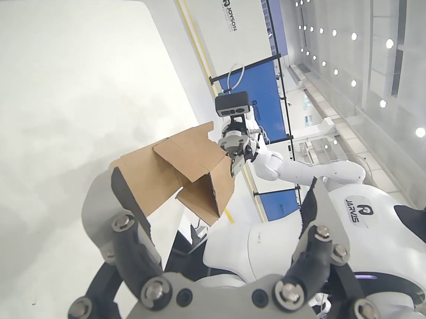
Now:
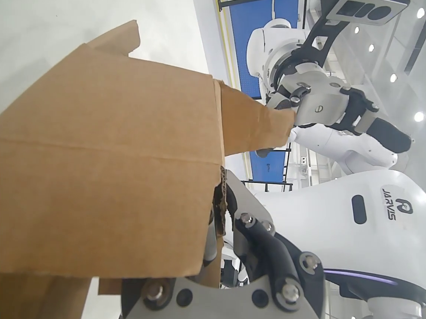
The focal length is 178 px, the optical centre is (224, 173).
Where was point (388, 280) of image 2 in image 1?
[368, 275]
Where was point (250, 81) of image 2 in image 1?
hidden
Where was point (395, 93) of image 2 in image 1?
[389, 117]
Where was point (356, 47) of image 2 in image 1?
[340, 86]
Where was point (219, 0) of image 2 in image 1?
[210, 77]
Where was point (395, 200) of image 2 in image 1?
[356, 206]
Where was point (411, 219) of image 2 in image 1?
[372, 218]
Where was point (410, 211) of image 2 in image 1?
[371, 212]
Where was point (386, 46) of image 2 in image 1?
[367, 78]
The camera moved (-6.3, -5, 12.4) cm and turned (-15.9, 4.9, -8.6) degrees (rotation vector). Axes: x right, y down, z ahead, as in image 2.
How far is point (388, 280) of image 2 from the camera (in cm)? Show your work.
Match in image 1: (368, 275)
Lens distortion: too large to triangulate
Depth by eye ≈ 30.3 cm
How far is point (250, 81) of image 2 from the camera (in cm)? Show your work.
Match in image 1: hidden, so can't triangulate
Depth by eye ≈ 311.5 cm
